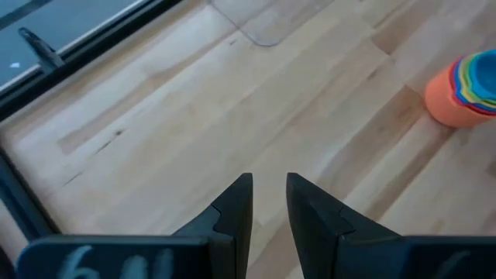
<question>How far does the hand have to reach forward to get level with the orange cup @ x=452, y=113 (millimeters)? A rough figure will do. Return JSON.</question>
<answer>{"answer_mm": 199}</answer>
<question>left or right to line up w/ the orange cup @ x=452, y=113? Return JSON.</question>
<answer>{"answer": "right"}</answer>
